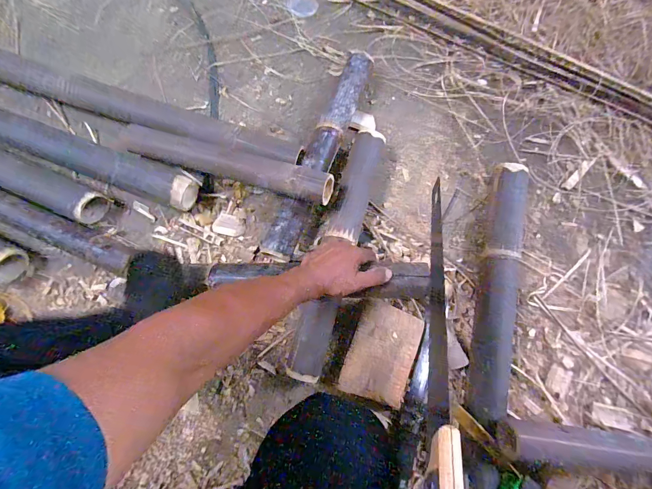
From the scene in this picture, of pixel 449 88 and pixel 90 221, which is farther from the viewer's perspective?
pixel 449 88

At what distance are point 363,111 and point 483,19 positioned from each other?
0.394 metres

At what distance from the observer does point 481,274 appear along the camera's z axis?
63.5 centimetres

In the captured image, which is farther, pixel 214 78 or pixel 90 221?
pixel 214 78

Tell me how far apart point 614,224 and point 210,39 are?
99.3 cm

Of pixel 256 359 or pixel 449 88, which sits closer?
pixel 256 359

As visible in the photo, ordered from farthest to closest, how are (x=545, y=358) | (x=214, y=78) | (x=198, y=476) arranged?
(x=214, y=78) → (x=545, y=358) → (x=198, y=476)

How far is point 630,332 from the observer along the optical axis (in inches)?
25.03

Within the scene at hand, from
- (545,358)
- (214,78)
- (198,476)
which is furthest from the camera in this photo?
(214,78)

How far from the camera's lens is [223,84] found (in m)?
0.750

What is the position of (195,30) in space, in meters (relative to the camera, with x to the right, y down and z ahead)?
(-0.309, -0.507, 0.781)

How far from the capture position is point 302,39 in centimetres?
77.6

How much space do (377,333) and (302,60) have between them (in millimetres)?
625

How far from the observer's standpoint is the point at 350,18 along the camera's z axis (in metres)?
0.803

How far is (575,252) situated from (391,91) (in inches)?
20.56

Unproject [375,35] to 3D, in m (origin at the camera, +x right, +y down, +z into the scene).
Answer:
(0.118, -0.499, 0.787)

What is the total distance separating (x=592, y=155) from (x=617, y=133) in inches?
3.06

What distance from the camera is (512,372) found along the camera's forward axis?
0.620 m

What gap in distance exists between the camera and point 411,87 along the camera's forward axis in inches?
29.74

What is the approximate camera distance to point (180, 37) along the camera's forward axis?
0.771m

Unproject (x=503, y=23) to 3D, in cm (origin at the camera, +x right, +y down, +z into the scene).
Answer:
(42.6, -53.2, 79.4)

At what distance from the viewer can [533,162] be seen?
0.719 metres

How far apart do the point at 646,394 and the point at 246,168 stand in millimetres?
886
